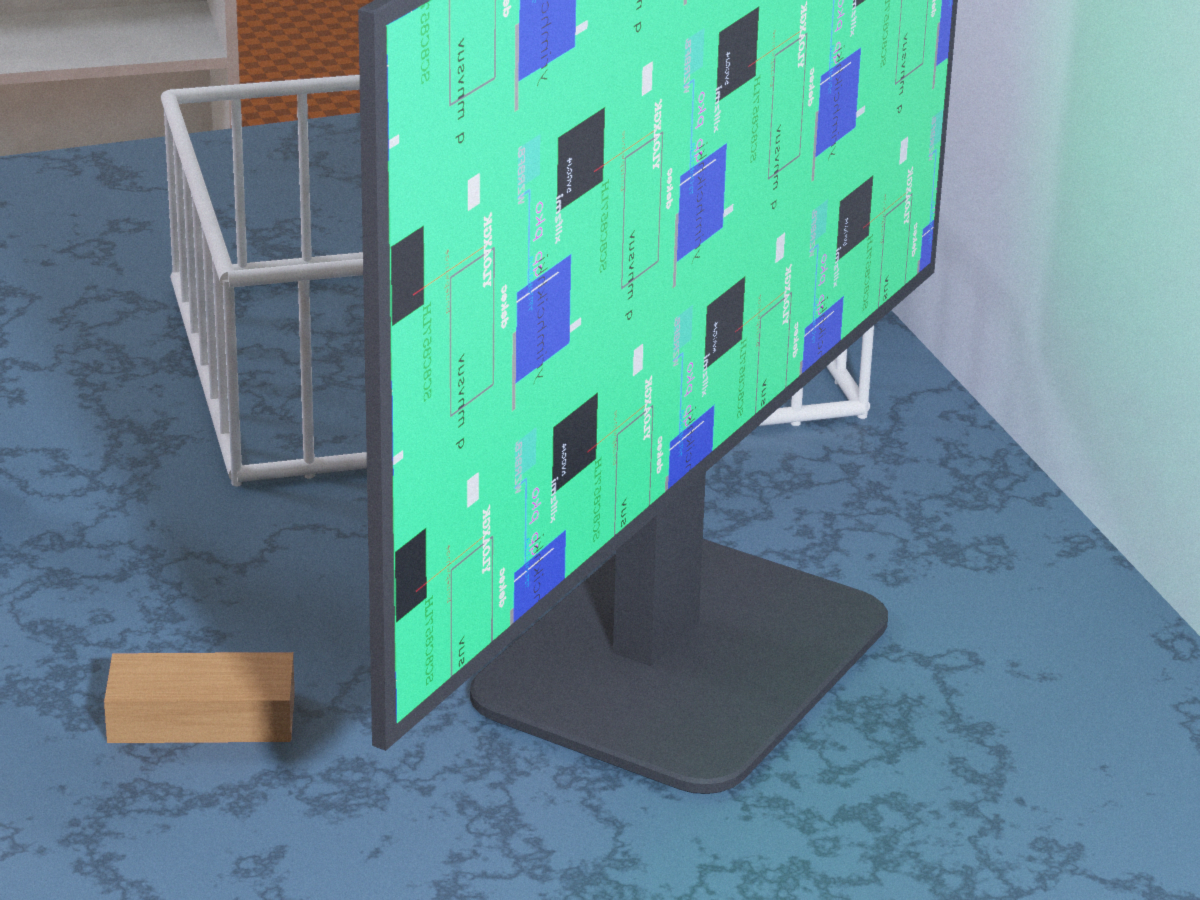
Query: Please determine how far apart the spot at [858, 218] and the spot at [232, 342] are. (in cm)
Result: 39 cm
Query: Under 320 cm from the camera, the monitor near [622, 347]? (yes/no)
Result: yes
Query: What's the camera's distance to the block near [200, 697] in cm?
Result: 164 cm
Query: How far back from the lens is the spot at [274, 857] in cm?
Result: 157 cm
